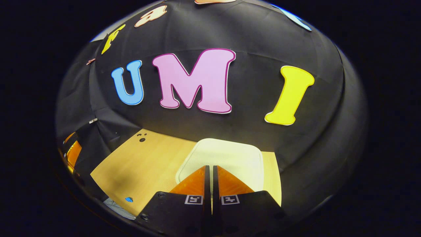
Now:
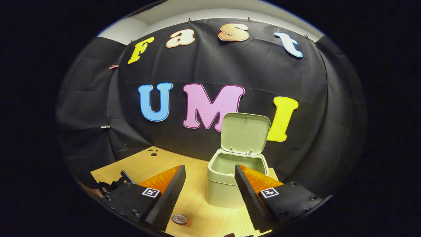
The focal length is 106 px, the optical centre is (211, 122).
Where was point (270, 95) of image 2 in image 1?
[276, 63]
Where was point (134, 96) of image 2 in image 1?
[109, 83]
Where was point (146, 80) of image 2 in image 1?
[117, 64]
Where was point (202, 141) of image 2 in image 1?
[186, 122]
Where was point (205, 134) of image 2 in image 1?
[188, 114]
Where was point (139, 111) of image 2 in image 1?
[118, 97]
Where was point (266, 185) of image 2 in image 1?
on the gripper
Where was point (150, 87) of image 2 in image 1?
[121, 69]
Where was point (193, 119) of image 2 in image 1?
[170, 97]
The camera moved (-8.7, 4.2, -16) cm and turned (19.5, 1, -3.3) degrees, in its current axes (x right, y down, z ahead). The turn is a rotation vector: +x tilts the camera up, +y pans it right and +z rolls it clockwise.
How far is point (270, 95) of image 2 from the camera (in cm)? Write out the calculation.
In image 1: (276, 63)
Lens distortion: too large to triangulate
Estimated depth ≈ 49.3 cm
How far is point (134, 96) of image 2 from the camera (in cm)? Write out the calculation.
In image 1: (109, 83)
Lens distortion: too large to triangulate
Estimated depth ≈ 66.7 cm
